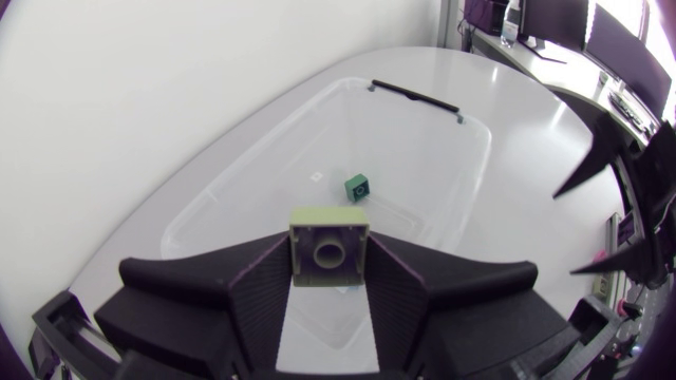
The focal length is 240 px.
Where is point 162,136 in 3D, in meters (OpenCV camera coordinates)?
(-0.347, -0.074, 0.410)

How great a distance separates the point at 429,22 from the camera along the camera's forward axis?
3.555ft

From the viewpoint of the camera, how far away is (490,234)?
0.30 meters

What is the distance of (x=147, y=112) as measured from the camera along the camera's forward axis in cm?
36.0

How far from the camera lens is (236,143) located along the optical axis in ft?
1.63

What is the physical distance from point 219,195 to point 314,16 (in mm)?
568

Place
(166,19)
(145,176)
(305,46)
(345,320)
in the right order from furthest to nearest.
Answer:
(305,46) → (145,176) → (166,19) → (345,320)

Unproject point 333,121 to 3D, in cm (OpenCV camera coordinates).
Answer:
(0.6, -6.3, 29.7)

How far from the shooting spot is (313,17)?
1.803ft

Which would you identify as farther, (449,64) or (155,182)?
(449,64)

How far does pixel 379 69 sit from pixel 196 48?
0.50 m

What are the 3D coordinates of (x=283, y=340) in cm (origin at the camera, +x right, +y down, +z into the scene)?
(-5.6, 21.3, 24.6)

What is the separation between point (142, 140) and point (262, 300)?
1.604 feet

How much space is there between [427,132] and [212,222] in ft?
0.80

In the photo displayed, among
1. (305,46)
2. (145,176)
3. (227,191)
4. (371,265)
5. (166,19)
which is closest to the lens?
(371,265)

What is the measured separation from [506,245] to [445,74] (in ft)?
1.73

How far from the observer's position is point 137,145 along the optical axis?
0.37 meters

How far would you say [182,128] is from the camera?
440mm

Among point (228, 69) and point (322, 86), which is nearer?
point (228, 69)

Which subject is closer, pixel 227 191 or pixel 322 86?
pixel 227 191

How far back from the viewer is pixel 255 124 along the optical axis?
0.53 meters

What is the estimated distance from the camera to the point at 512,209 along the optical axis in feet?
1.04

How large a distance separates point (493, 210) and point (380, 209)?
0.644ft
